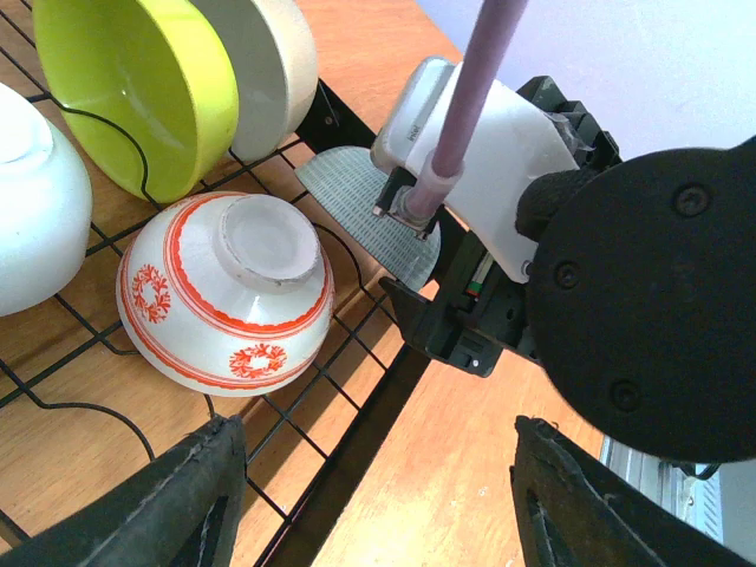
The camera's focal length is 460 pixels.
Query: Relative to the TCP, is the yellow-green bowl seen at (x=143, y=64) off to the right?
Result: No.
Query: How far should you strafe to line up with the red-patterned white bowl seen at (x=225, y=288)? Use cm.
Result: Left: 6.8 cm.
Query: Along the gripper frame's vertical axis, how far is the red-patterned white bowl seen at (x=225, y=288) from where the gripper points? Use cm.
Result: Down: 2.0 cm.
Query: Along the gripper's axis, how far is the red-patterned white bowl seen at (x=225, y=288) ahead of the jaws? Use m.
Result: 0.109 m.
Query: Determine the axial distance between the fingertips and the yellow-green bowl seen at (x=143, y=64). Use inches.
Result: 8.3 in.
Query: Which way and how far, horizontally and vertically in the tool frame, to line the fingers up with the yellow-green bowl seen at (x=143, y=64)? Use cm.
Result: Left: 13.3 cm / up: 6.9 cm.
